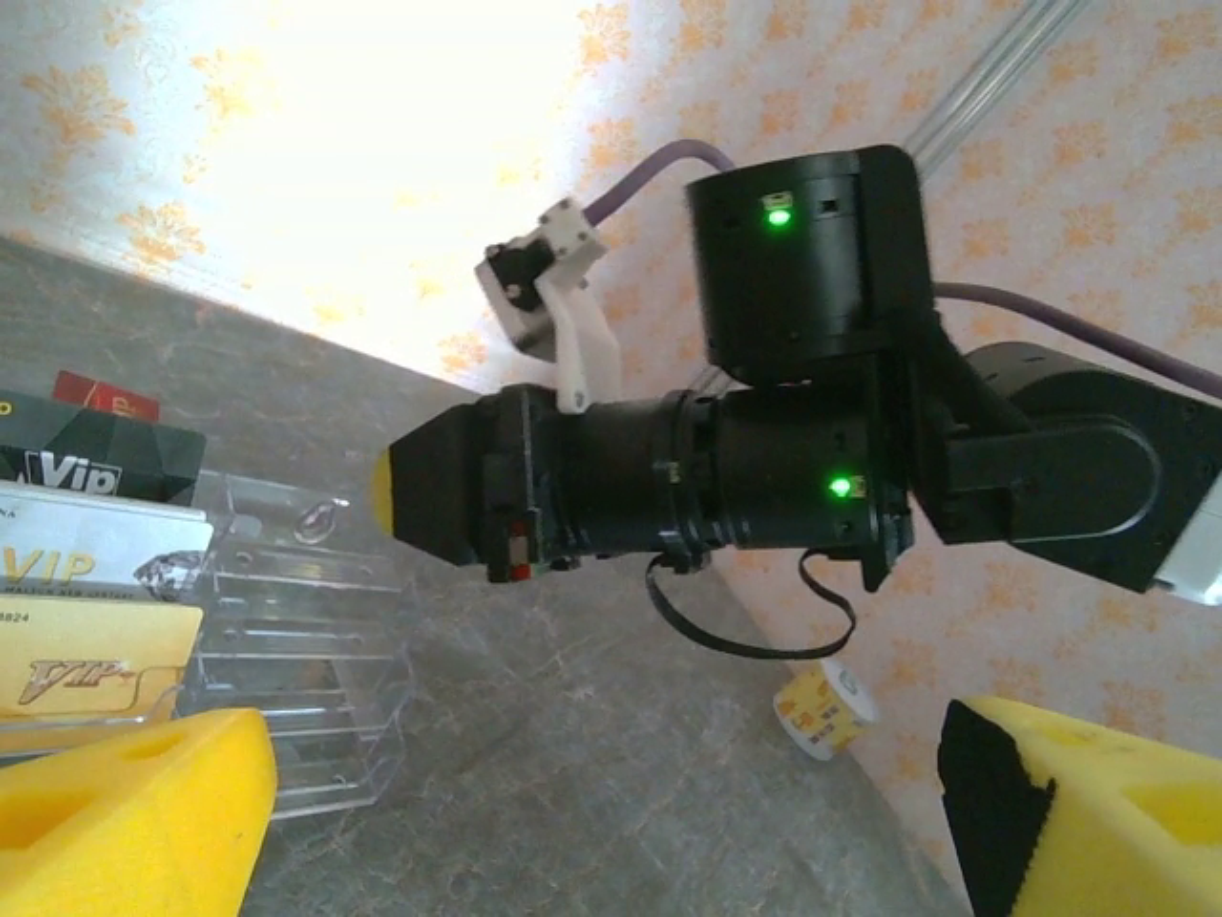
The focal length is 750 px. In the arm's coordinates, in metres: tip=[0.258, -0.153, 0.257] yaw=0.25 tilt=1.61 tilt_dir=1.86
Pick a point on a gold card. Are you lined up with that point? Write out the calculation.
Gold card: at (96, 669)
Where the gripper would land if lowered straight down: below the image
Error right in the image ≈ -0.079 m
Error up in the image ≈ 0.137 m
Image right, in the arm's axes = (cos(yaw), sin(yaw)) = (cos(0.25), sin(0.25)) = (0.969, 0.247)
Image up, in the arm's axes = (-sin(yaw), cos(yaw)) = (-0.247, 0.969)
Move = error right · image right + error up · image up = -0.079 · (0.969, 0.247) + 0.137 · (-0.247, 0.969) = (-0.110, 0.113) m
Target = tip + move = (0.258, -0.153) + (-0.110, 0.113) = (0.148, -0.040) m
Distance to move = √((-0.110)² + 0.113²) = 0.158 m
Lined up (within 0.02 m)? 0.158 ≥ 0.02, so no
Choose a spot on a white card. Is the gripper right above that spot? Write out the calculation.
White card: at (77, 554)
Where the gripper would land if lowered straight down: below the image
Error right in the image ≈ -0.106 m
Error up in the image ≈ 0.148 m
Image right, in the arm's axes = (cos(yaw), sin(yaw)) = (cos(0.25), sin(0.25)) = (0.969, 0.247)
Image up, in the arm's axes = (-sin(yaw), cos(yaw)) = (-0.247, 0.969)
Move = error right · image right + error up · image up = -0.106 · (0.969, 0.247) + 0.148 · (-0.247, 0.969) = (-0.139, 0.117) m
Target = tip + move = (0.258, -0.153) + (-0.139, 0.117) = (0.119, -0.036) m
Distance to move = √((-0.139)² + 0.117²) = 0.182 m
Lined up (within 0.02 m)? 0.182 ≥ 0.02, so no
